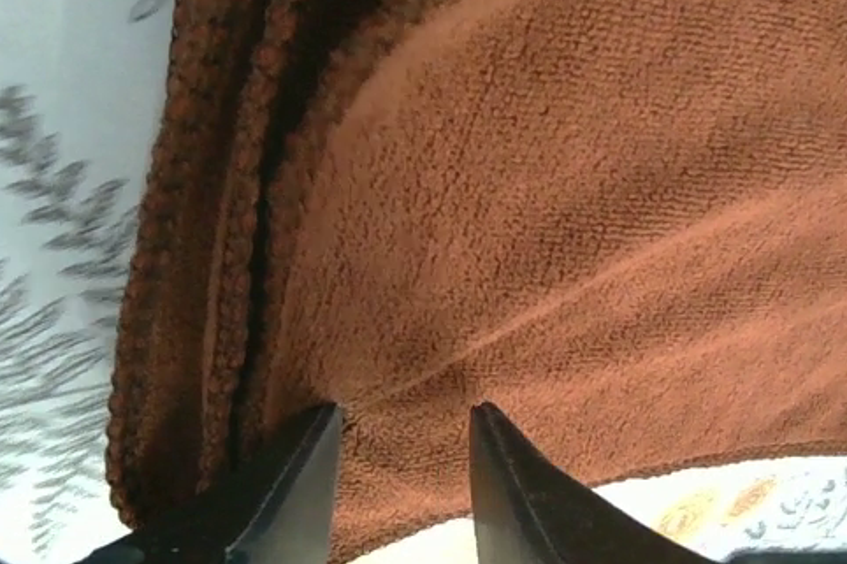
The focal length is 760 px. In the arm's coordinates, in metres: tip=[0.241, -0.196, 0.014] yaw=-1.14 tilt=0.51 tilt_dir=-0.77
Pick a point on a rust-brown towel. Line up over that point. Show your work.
Rust-brown towel: at (651, 180)
Going straight down, the gripper lands at: (396, 410)
Offset right in the picture ≈ 0.056 m
Offset up in the picture ≈ 0.038 m
Picture right, in the arm's axes = (cos(yaw), sin(yaw)) = (cos(-1.14), sin(-1.14)) = (0.418, -0.909)
Picture up, in the arm's axes = (-sin(yaw), cos(yaw)) = (0.909, 0.418)
Move = offset right × picture right + offset up × picture up = 0.056 × (0.418, -0.909) + 0.038 × (0.909, 0.418) = (0.058, -0.035) m
Target = tip + move = (0.241, -0.196) + (0.058, -0.035) = (0.299, -0.231) m
Length of the move = √(0.058² + (-0.035)²) = 0.068 m
Already lined up (within 0.02 m)? 0.068 ≥ 0.02, so no
